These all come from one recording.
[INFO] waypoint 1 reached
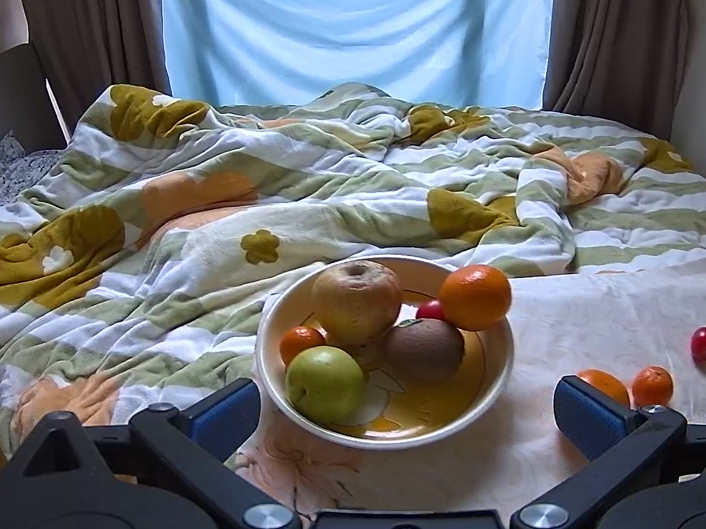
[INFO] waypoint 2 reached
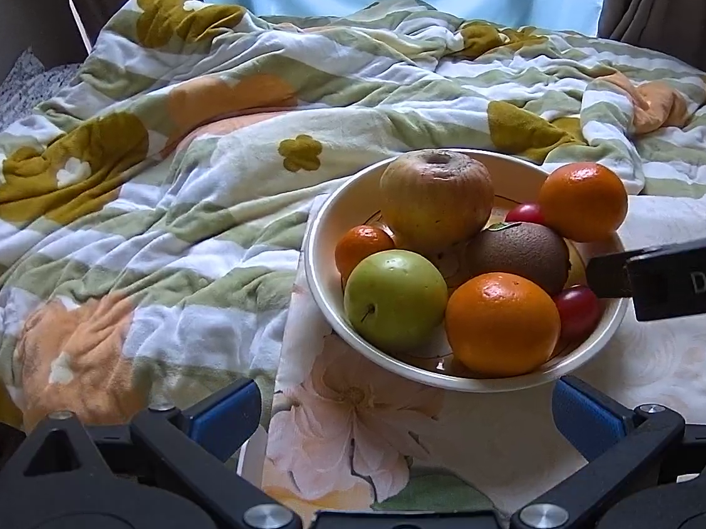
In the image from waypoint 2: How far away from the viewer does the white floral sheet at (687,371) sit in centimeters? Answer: 24.9 centimeters
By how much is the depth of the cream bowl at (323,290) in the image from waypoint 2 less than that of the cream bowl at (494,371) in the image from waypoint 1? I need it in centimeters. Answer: 9.4 centimeters
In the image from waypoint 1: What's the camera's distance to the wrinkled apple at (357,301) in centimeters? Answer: 33.9 centimeters
